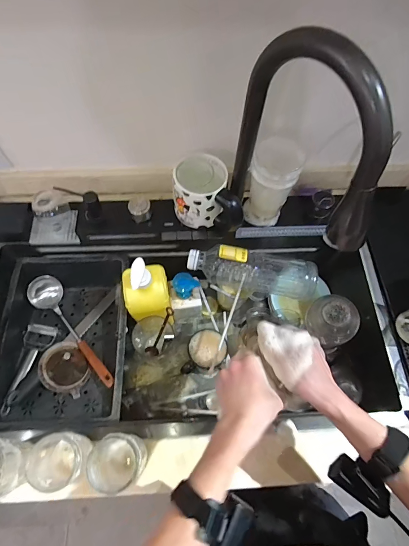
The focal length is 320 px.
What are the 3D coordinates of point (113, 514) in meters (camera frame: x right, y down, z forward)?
(-0.319, 0.842, 1.124)

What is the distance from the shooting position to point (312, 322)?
0.566m

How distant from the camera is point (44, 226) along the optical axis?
2.124 ft

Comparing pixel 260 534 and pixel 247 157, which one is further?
pixel 247 157

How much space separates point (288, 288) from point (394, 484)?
0.362 meters

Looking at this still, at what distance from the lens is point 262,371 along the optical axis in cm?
43.9

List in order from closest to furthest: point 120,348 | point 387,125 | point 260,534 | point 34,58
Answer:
point 387,125 → point 260,534 → point 120,348 → point 34,58

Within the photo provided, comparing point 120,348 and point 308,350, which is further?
point 120,348

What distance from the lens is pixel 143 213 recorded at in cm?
62.8

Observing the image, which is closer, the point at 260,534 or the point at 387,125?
the point at 387,125

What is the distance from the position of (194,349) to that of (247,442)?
31.5 centimetres

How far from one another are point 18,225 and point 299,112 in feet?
1.851

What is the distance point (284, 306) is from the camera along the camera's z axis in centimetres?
79.1

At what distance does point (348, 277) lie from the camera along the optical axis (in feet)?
2.329

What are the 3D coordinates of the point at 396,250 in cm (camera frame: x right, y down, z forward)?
(38.6, -4.5, 64.8)

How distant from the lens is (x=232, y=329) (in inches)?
31.50

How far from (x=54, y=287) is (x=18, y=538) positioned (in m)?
0.917

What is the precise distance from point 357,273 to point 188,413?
46.7 centimetres

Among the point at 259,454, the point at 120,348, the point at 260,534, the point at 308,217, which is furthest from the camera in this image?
the point at 308,217

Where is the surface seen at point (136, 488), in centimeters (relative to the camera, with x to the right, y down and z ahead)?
(-9.8, 31.3, 46.7)

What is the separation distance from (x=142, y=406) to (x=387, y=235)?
0.625 metres

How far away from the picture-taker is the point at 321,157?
667 mm

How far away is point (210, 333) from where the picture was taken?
2.277ft
